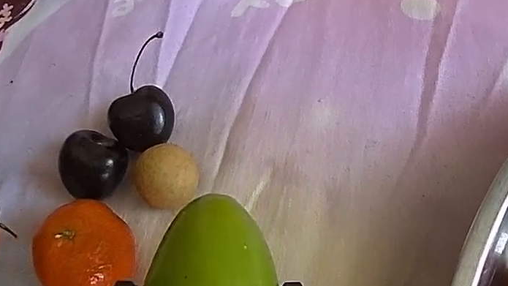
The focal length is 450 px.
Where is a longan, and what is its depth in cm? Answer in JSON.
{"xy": [167, 175], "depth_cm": 17.0}
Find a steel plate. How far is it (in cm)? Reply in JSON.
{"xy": [473, 245], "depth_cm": 11.5}
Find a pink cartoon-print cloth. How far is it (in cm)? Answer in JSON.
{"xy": [341, 99], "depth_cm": 17.7}
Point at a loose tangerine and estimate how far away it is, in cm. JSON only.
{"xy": [83, 263], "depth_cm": 15.3}
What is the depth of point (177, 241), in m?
0.115
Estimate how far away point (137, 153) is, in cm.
19.2
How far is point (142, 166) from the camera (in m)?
0.173
